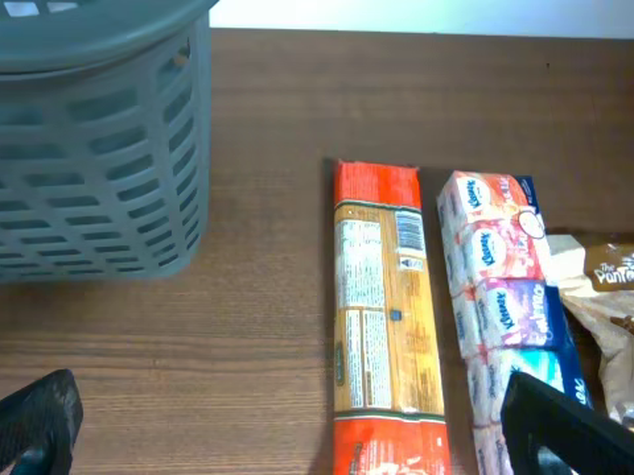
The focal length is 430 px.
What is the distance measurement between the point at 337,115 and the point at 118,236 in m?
0.302

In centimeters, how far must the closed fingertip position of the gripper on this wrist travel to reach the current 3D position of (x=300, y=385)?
26.7

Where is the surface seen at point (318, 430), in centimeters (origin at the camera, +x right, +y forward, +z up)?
(0.1, 33.4, -15.1)

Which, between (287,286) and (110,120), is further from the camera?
(287,286)

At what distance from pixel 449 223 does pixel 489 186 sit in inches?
1.88

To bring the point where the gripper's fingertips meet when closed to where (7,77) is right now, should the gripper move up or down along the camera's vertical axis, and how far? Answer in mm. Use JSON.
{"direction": "up", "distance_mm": 84}

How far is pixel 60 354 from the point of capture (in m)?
0.334

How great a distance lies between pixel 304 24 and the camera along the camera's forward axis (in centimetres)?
54.0

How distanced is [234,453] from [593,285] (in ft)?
1.106

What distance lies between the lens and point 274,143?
1.495 feet

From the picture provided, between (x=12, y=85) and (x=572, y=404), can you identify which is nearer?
(x=572, y=404)

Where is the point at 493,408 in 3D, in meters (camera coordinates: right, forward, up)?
(0.129, 0.320, -0.125)

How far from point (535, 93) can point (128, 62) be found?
52.8 cm

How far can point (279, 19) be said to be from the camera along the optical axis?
20.92 inches

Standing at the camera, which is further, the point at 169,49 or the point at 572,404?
the point at 169,49

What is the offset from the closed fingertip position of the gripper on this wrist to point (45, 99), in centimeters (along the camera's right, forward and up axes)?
(-8.9, 4.9, 8.3)

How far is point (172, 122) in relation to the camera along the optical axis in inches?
7.59

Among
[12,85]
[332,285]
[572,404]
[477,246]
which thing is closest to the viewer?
[572,404]

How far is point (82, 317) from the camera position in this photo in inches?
13.77

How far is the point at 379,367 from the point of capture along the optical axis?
32.5cm

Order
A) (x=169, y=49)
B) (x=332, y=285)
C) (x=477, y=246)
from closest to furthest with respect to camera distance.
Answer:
(x=169, y=49) < (x=477, y=246) < (x=332, y=285)

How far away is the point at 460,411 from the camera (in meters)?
0.354

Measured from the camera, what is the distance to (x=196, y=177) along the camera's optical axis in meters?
0.264

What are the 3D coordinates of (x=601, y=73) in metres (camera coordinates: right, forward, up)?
(0.366, 0.569, 0.212)

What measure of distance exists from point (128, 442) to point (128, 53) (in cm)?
29.0

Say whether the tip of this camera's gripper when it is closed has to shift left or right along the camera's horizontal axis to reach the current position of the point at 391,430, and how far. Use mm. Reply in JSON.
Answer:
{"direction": "right", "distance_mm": 58}

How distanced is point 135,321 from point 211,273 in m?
0.076
